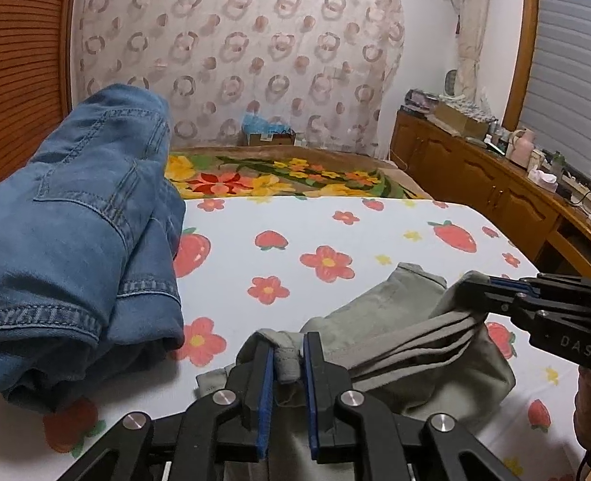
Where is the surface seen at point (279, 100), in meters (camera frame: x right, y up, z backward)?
(-0.102, 0.956, -1.846)

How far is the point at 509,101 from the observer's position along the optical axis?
56.65 inches

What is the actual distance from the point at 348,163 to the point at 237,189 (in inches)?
24.75

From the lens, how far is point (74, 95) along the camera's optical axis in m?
1.38

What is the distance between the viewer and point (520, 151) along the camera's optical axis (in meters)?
1.30

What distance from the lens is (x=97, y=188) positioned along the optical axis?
14.7cm

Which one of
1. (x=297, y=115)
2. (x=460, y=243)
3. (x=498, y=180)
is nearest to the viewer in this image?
(x=460, y=243)

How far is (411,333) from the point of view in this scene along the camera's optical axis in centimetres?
13.8

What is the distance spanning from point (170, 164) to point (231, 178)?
28.0 centimetres

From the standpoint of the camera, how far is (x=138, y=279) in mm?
164

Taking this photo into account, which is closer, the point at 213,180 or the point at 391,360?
the point at 391,360

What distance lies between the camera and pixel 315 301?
24.7cm

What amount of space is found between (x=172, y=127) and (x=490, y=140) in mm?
2043

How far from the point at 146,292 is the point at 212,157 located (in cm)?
113.6

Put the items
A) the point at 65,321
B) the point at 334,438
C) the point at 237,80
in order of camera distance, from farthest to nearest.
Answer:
the point at 237,80 > the point at 65,321 > the point at 334,438

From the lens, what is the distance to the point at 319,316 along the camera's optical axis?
21.2 centimetres

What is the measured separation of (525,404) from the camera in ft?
0.55

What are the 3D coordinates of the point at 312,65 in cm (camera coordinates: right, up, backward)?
(11.5, 118.4, -174.4)

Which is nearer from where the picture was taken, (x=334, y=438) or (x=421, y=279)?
(x=334, y=438)

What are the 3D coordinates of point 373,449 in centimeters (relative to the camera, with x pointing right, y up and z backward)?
(1.7, -4.4, -5.0)

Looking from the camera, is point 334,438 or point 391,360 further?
point 391,360

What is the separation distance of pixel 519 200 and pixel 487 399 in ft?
4.68

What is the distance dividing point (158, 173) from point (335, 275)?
18.2 centimetres
